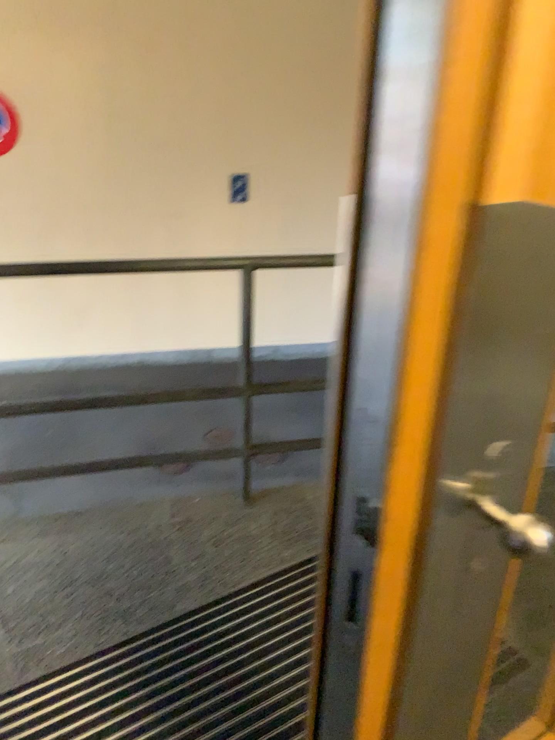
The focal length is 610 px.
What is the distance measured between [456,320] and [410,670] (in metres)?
0.43

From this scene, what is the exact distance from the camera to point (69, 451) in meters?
4.20

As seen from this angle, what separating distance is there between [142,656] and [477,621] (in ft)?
3.88

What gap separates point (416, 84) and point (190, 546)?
6.11 feet

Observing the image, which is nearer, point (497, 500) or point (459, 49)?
point (459, 49)

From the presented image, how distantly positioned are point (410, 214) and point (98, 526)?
1.93 metres

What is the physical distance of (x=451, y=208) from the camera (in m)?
0.47

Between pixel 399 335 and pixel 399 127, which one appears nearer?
pixel 399 127

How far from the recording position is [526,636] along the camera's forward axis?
177 centimetres

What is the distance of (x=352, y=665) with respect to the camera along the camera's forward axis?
683 millimetres

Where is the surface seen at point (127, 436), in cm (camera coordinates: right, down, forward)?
(-105, 52, 431)

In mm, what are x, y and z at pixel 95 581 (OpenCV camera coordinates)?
(-563, 682, 1905)

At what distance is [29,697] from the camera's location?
5.05 ft

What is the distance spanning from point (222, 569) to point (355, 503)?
1487mm

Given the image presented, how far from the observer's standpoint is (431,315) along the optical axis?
511 millimetres

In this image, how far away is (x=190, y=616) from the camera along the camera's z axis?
179cm

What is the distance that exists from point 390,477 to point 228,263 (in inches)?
58.5

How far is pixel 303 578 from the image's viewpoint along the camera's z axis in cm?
190

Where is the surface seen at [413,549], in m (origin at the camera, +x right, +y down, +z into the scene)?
(0.14, 0.19, 0.61)

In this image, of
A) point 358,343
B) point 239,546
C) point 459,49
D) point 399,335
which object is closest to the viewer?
point 459,49

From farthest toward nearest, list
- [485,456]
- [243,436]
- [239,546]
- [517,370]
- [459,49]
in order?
[243,436] > [239,546] > [485,456] > [517,370] > [459,49]

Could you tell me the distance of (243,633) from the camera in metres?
1.73
